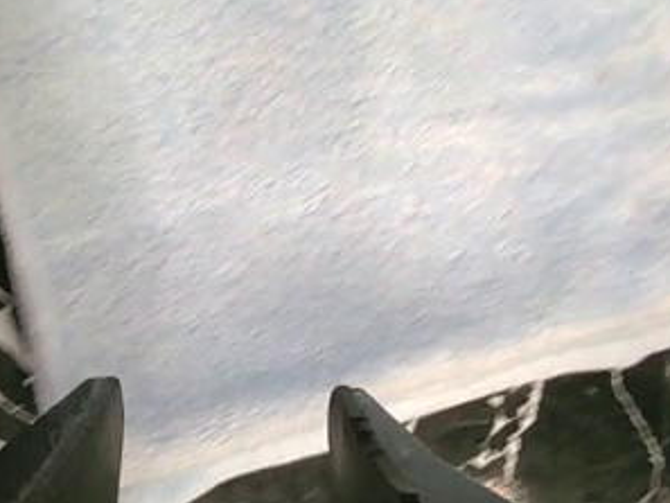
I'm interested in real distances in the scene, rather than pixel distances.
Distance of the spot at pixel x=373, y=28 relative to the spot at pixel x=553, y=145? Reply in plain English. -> Between the spot at pixel x=553, y=145 and the spot at pixel x=373, y=28, the distance is 6.2 cm.
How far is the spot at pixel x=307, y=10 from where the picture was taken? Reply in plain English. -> From where the picture was taken, the spot at pixel x=307, y=10 is about 22.1 cm away.
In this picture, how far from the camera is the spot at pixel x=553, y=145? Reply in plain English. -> The distance between the lens and the spot at pixel x=553, y=145 is 25.2 cm.
